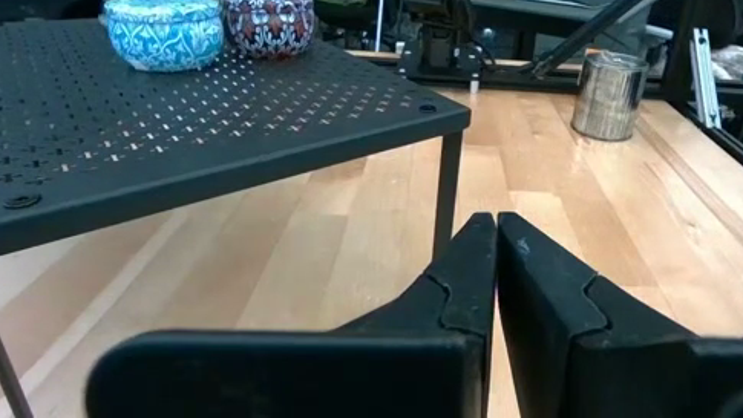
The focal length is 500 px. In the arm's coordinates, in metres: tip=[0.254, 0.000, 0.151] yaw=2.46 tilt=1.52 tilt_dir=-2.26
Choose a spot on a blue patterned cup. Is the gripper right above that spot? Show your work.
Blue patterned cup: pixel (163, 25)
Where the gripper would land: below the picture
Gap right in the picture ≈ -0.171 m
Gap up in the picture ≈ 0.190 m
Picture right, in the arm's axes = (cos(yaw), sin(yaw)) = (cos(2.46), sin(2.46)) = (-0.777, 0.630)
Picture up, in the arm's axes = (-sin(yaw), cos(yaw)) = (-0.630, -0.777)
Move = gap right × picture right + gap up × picture up = -0.171 × (-0.777, 0.630) + 0.190 × (-0.630, -0.777) = (0.013, -0.255) m
New position = tip + move = (0.254, 0.000) + (0.013, -0.255) = (0.267, -0.255) m
Distance to move = √(0.013² + (-0.255)²) = 0.255 m
Lined up (within 0.02 m)? 0.255 ≥ 0.02, so no
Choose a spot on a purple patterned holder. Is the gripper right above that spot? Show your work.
Purple patterned holder: pixel (268, 13)
Where the gripper would land: below the picture
Gap right in the picture ≈ -0.125 m
Gap up in the picture ≈ 0.235 m
Picture right, in the arm's axes = (cos(yaw), sin(yaw)) = (cos(2.46), sin(2.46)) = (-0.777, 0.630)
Picture up, in the arm's axes = (-sin(yaw), cos(yaw)) = (-0.630, -0.777)
Move = gap right × picture right + gap up × picture up = -0.125 × (-0.777, 0.630) + 0.235 × (-0.630, -0.777) = (-0.051, -0.261) m
New position = tip + move = (0.254, 0.000) + (-0.051, -0.261) = (0.203, -0.261) m
Distance to move = √((-0.051)² + (-0.261)²) = 0.266 m
Lined up (within 0.02 m)? 0.266 ≥ 0.02, so no
